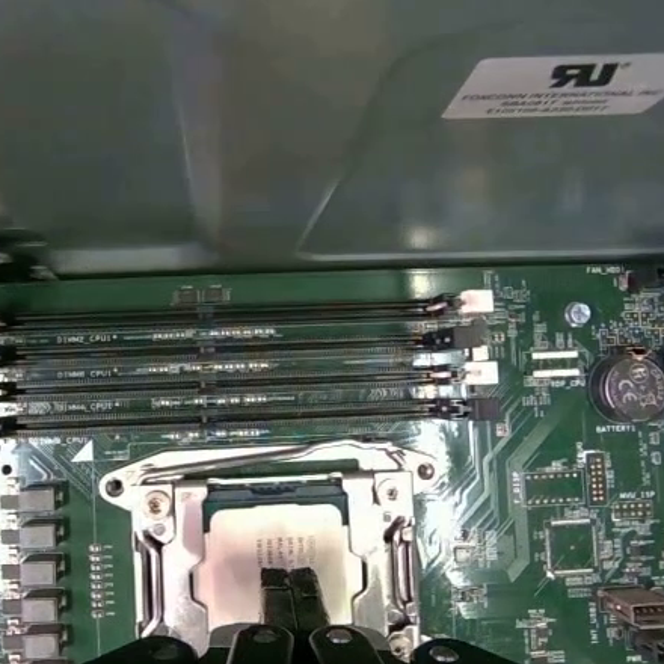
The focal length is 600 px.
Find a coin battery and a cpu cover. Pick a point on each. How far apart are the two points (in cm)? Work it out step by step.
Coin battery: pixel (634, 385), depth: about 18.1 cm
Cpu cover: pixel (172, 565), depth: about 17.2 cm
Difference in the image plane: about 14.9 cm
Depth difference = 18.1 - 17.2 = 0.9 cm
Straight-line distance = sqrt(difference in the image plane^2 + depth difference^2) = sqrt(14.9^2 + 0.9^2) = 14.9 cm
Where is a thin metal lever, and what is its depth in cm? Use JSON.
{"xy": [230, 461], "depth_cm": 17.6}
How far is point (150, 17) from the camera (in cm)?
6.7
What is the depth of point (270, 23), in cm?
6.7
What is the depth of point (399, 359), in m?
0.182
